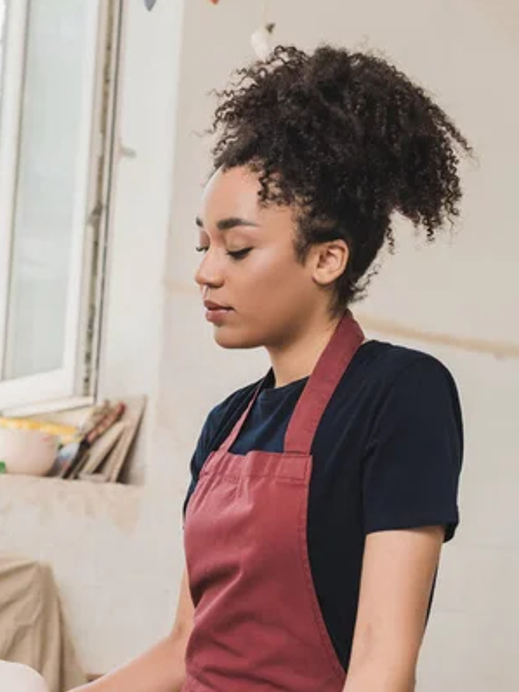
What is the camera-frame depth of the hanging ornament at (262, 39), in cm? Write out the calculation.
Opposite edges: (266, 23), (259, 60)
Physical size parallel to the image plane ~ 8.7 cm
Size in pixels = sqrt((266 - 259)**2 + (60 - 23)**2) = 38 px
Focal length ~ 1230 px
Distance from the camera = focal length * physical size / size in pixels = 1230 * 8.7 / 38 = 281.6 cm
